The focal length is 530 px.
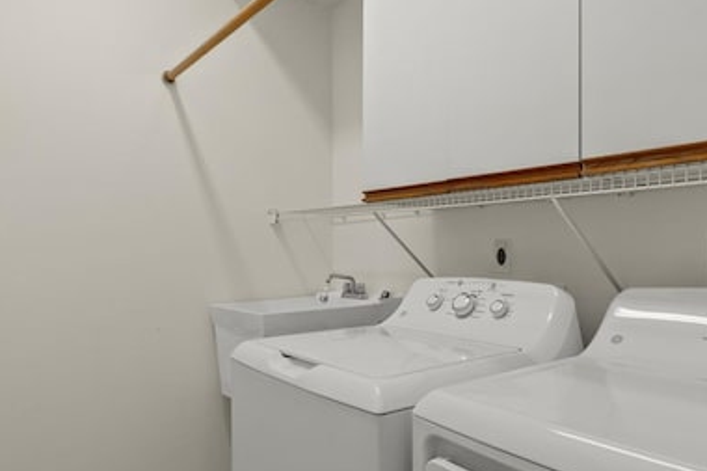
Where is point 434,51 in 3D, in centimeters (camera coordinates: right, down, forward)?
(24, -54, 157)

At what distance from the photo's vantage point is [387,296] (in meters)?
2.21

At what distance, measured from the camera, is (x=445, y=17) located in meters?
1.53

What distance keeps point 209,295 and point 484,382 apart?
165cm

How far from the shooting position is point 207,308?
2362mm

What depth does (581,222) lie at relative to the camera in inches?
60.9

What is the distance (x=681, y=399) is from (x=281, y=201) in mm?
2035

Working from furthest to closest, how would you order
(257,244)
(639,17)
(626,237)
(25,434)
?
(257,244), (25,434), (626,237), (639,17)

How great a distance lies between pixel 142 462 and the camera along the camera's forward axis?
219 centimetres

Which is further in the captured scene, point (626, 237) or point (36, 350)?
point (36, 350)

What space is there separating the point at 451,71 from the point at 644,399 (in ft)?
3.36

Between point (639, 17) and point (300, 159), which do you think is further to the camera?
point (300, 159)

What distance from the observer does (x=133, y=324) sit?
2.20 metres

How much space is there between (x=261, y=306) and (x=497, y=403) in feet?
5.14

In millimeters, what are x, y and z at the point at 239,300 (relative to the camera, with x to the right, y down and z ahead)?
(-497, 296, 2451)

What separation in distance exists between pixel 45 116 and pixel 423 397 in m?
1.79

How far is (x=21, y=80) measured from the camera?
2032mm

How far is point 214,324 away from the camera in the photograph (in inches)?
92.0

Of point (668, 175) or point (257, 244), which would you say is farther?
point (257, 244)

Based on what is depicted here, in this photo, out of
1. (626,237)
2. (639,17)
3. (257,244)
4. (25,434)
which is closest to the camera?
(639,17)

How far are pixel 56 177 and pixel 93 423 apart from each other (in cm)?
92

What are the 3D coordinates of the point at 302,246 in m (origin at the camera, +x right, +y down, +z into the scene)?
(-0.23, 0.06, 2.65)

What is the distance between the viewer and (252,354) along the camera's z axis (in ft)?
4.59
